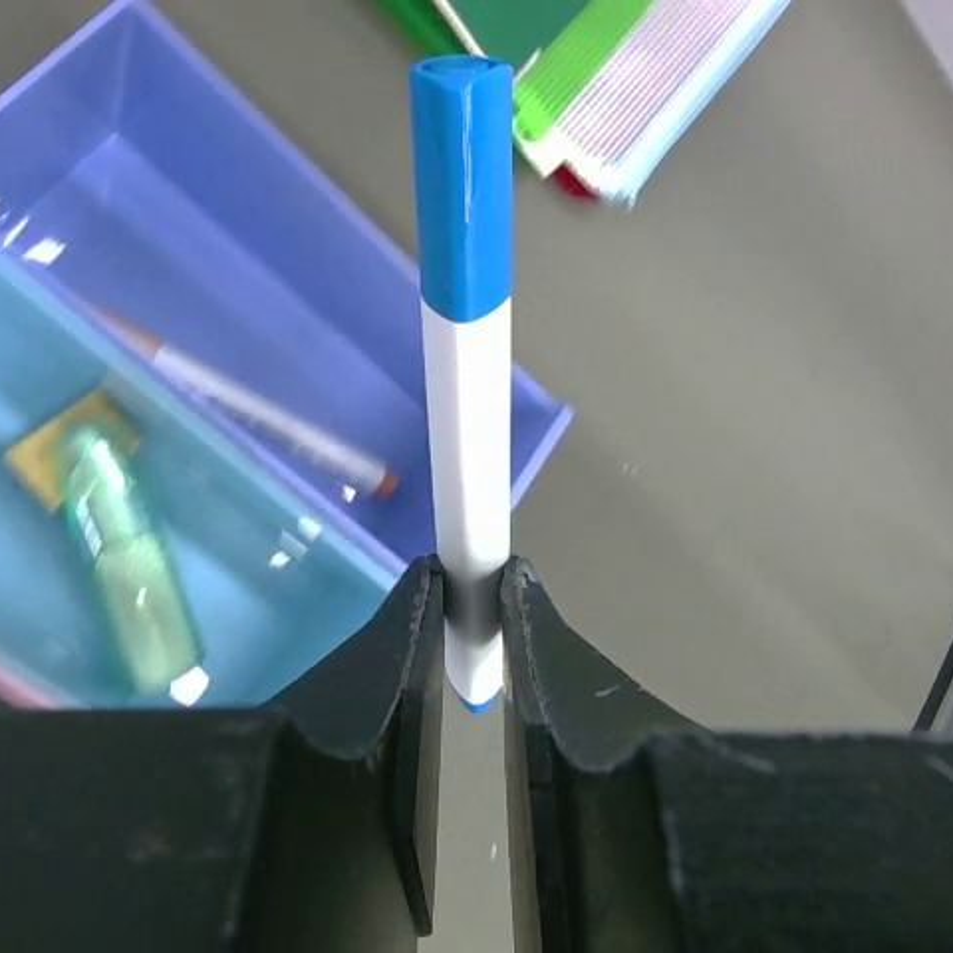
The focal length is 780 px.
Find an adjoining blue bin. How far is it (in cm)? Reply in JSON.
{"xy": [124, 173], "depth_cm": 25.6}
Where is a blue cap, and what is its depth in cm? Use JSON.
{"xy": [463, 94], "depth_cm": 8.2}
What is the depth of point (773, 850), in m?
0.031
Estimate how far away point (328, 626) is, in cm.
27.0
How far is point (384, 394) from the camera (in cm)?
29.4
